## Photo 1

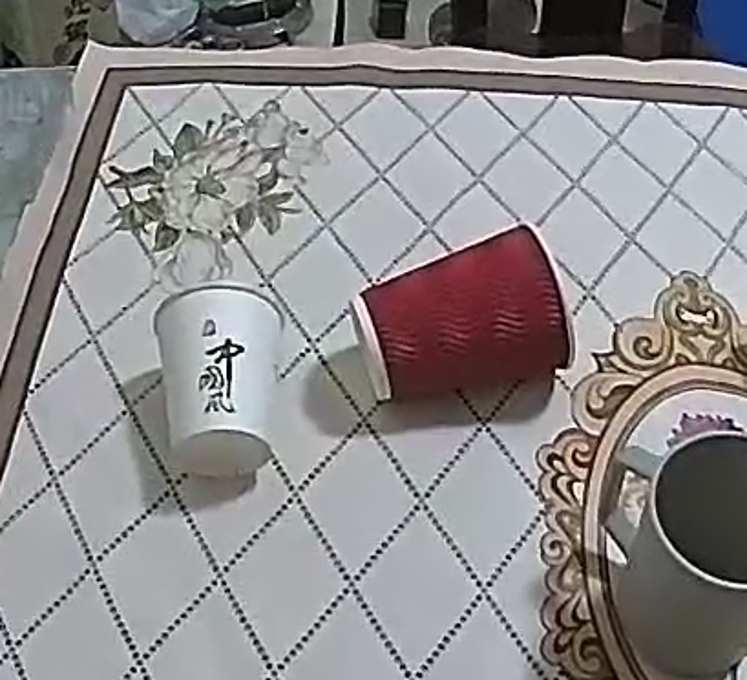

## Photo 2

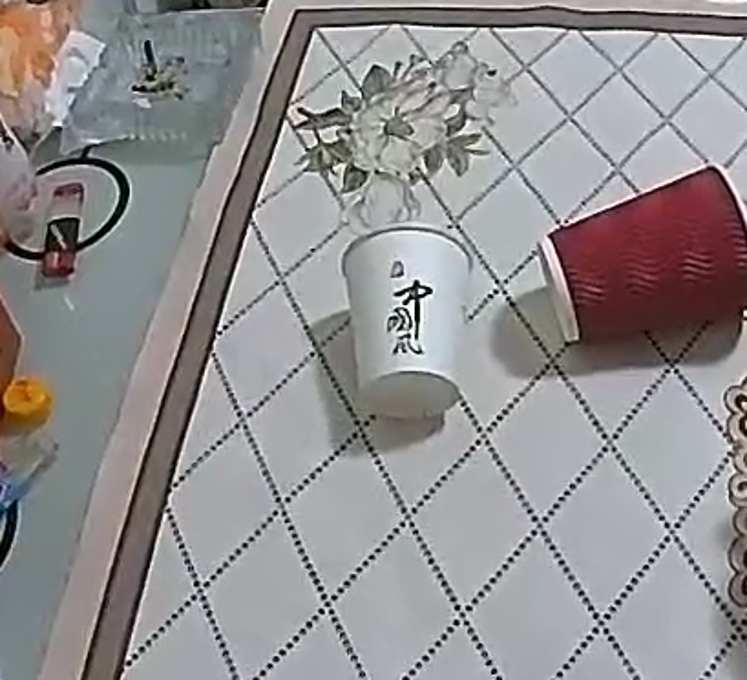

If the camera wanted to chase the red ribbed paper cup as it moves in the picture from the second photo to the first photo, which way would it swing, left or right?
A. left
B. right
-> A
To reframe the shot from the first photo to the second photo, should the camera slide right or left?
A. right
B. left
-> B
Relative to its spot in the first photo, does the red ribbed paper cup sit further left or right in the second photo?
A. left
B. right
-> B
